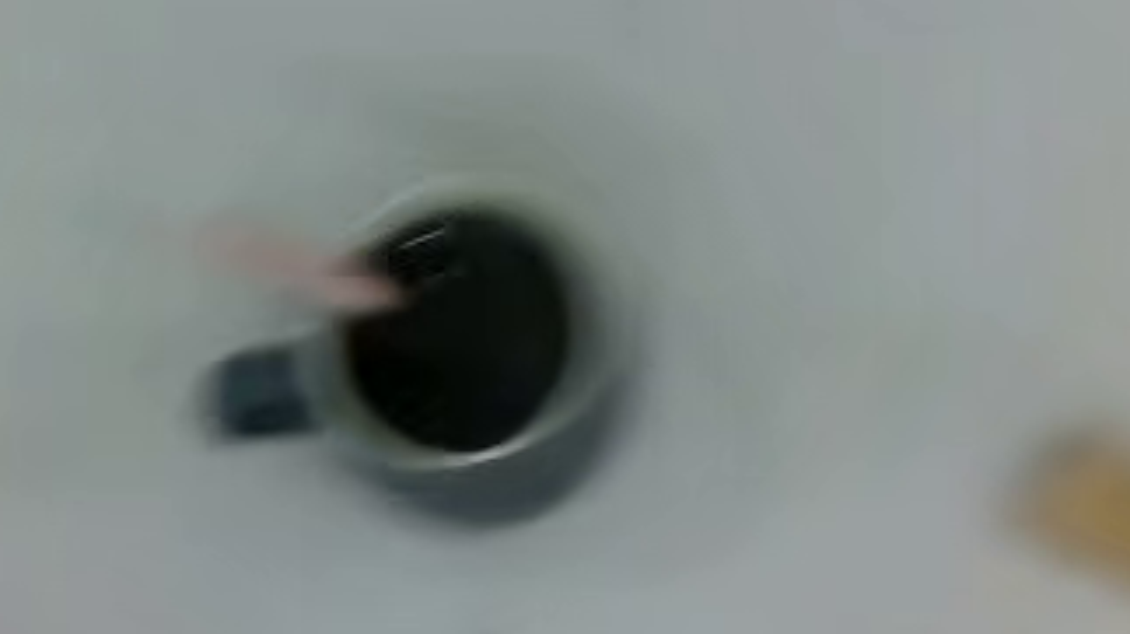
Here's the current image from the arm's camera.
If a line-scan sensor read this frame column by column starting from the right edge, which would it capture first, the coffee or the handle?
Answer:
The coffee.
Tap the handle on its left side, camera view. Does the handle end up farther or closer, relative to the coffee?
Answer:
Closer.
